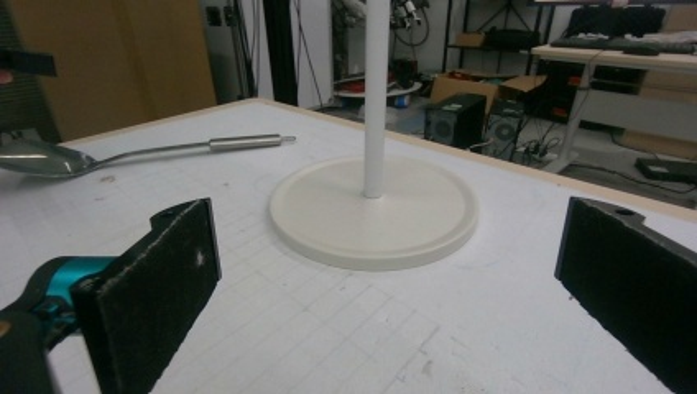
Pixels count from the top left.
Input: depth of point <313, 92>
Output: approximately 2.57 m
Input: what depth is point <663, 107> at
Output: approximately 1.49 m
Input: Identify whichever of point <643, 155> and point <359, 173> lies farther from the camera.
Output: point <643, 155>
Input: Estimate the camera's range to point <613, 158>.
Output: approximately 2.03 m
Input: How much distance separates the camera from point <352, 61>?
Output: approximately 3.19 m
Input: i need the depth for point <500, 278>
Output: approximately 0.27 m
